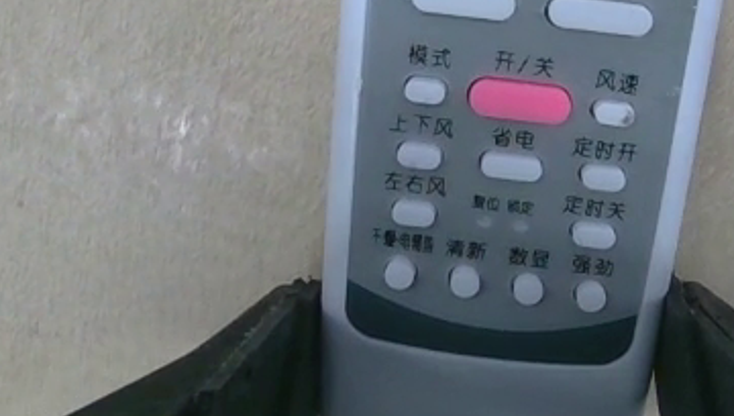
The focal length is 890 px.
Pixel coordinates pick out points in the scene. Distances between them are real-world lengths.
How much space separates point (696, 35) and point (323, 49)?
6.0 centimetres

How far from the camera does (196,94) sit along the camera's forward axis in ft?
0.50

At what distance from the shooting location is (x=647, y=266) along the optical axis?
0.417 feet

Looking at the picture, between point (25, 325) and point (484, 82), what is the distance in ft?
0.33

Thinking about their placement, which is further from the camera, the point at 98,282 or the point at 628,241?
the point at 98,282

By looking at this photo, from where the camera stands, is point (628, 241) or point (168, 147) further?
point (168, 147)

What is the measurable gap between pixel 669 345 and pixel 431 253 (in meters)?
0.04

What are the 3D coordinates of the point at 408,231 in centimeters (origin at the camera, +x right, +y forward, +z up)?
(0.7, 13.1, -0.3)

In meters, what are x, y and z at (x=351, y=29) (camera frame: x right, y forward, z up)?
(-0.002, 0.124, 0.025)

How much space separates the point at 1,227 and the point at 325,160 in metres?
0.06

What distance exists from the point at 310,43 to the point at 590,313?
6.2cm

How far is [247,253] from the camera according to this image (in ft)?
0.53

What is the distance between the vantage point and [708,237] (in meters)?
0.15

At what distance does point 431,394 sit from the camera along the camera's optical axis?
0.457ft

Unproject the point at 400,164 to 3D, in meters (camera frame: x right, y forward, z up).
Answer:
(0.005, 0.128, 0.006)

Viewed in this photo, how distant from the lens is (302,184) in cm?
15.6

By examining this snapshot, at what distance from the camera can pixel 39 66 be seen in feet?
0.51

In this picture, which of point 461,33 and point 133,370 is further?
point 133,370

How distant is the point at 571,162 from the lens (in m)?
0.12

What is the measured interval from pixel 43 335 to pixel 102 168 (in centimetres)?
3.6

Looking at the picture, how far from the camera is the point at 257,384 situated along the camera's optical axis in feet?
0.35
